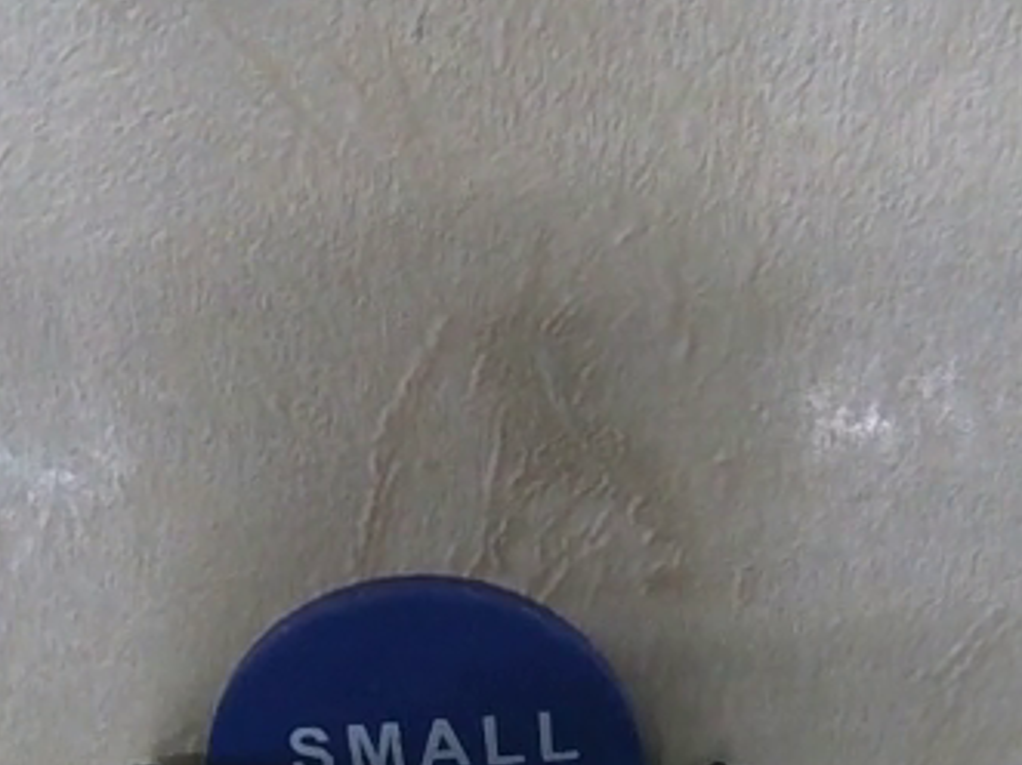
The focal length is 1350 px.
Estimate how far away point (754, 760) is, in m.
0.150
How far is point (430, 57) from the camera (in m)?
0.117
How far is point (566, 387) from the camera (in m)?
0.130
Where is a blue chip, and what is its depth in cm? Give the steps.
Pixel: (421, 735)
Endpoints: (208, 763), (646, 763)
Size in pixels = 646 − 208 = 438 px
Real size ≈ 4.8 cm
Depth = focal length × real size ÷ size in pixels = 1350 × 4.8 ÷ 438 = 14.8 cm
